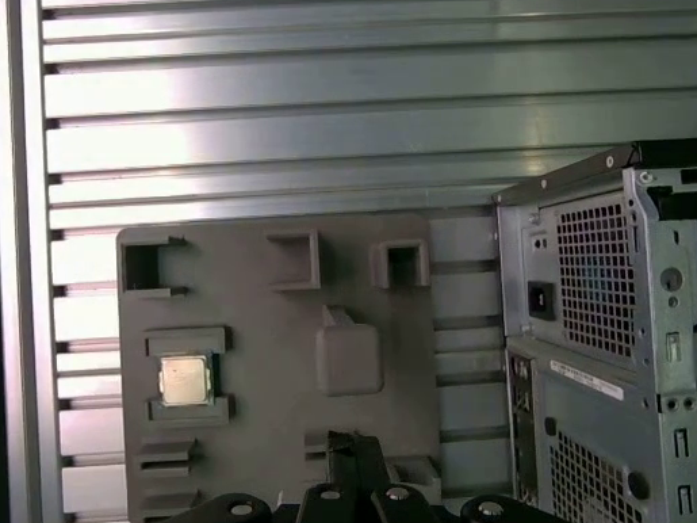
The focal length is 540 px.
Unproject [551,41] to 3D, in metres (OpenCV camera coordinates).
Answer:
(0.149, -0.162, 0.397)

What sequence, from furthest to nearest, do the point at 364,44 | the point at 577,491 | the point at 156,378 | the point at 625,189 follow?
the point at 364,44 > the point at 156,378 > the point at 577,491 > the point at 625,189

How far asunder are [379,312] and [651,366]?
0.620 feet

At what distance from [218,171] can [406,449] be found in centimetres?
23.7

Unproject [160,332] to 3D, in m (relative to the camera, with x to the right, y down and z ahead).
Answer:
(-0.128, 0.048, 0.360)

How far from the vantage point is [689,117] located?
403 millimetres

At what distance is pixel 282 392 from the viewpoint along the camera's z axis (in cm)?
37.4

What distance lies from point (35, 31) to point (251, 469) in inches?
13.74

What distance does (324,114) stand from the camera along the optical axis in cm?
38.6

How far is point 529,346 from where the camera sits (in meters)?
0.35

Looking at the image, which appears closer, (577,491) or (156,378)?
(577,491)

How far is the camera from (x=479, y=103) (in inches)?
15.48

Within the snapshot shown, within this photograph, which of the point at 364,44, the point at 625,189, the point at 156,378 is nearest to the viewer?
the point at 625,189

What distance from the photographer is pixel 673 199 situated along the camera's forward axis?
0.730 feet

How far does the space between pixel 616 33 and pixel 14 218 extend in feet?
1.51

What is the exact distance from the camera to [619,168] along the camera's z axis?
9.19 inches

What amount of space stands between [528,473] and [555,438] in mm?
54

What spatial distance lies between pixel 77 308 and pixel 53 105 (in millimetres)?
148

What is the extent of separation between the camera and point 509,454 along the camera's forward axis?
39.1 centimetres

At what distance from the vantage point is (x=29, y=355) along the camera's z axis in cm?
37.1

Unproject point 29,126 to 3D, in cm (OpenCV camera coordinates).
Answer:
(-23.0, -9.7, 36.9)

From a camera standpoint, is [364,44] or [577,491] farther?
[364,44]

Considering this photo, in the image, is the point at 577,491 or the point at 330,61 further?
the point at 330,61
